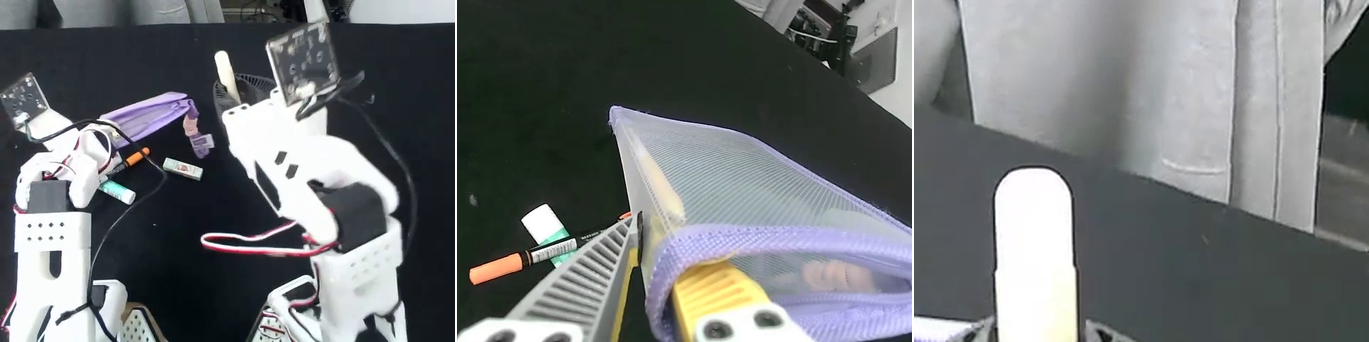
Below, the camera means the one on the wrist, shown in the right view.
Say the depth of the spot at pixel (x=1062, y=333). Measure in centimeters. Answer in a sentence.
The spot at pixel (x=1062, y=333) is at a depth of 12.6 centimeters.
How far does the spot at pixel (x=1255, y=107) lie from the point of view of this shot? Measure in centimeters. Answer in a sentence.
In this image, the depth of the spot at pixel (x=1255, y=107) is roughly 74.1 centimeters.
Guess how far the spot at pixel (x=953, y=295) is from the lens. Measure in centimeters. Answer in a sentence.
The distance from the camera to the spot at pixel (x=953, y=295) is 46.1 centimeters.
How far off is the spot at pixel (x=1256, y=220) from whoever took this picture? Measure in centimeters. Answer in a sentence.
From where the picture was taken, the spot at pixel (x=1256, y=220) is about 53.4 centimeters away.
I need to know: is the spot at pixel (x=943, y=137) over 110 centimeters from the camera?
Nope
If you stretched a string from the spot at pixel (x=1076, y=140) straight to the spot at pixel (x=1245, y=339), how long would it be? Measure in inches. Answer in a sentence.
The spot at pixel (x=1076, y=140) and the spot at pixel (x=1245, y=339) sit about 16.7 inches from each other.
